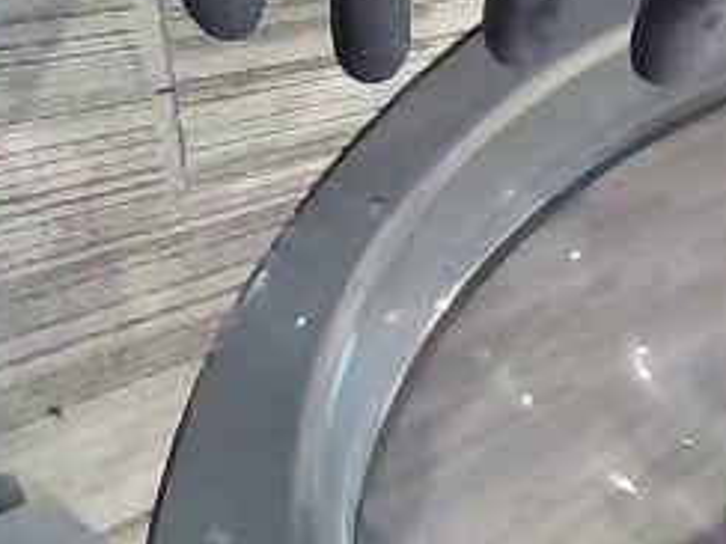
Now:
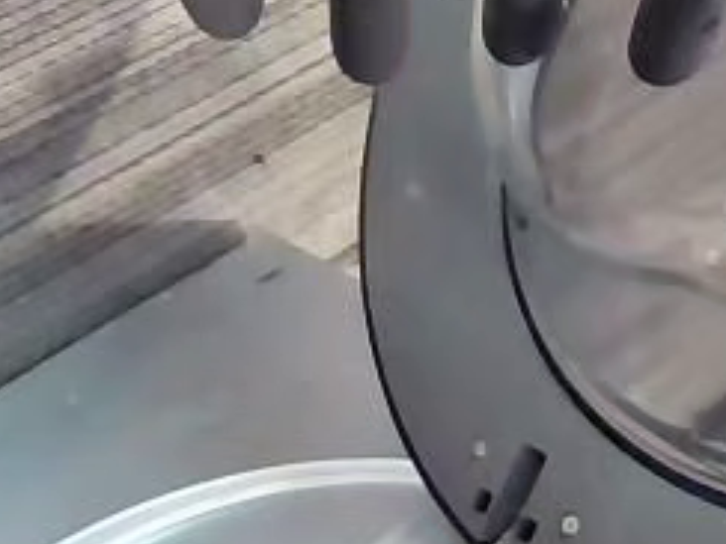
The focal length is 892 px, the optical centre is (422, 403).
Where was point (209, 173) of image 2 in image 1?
out of view
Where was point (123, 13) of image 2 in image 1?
out of view
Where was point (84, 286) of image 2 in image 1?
out of view
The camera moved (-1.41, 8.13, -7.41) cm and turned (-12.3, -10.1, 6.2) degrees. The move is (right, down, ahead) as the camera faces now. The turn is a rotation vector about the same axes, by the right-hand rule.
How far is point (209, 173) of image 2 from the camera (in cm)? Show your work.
Same point in image 1: out of view, so can't triangulate
Estimated depth ≈ 63.9 cm
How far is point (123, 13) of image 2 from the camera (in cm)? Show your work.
Same point in image 1: out of view, so can't triangulate
Estimated depth ≈ 56.4 cm
